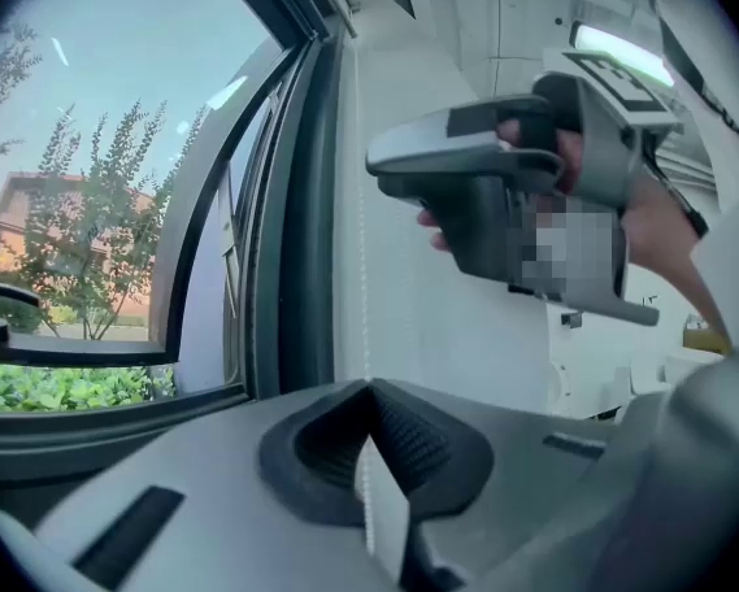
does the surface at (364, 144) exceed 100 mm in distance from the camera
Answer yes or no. Yes.
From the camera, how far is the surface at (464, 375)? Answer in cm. About 17.5 cm.
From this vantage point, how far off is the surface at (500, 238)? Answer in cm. About 10.1 cm.
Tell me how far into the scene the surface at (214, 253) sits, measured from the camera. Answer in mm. About 246 mm.
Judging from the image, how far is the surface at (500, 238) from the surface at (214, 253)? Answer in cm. About 34.5 cm.
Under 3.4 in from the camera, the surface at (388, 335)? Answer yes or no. No.
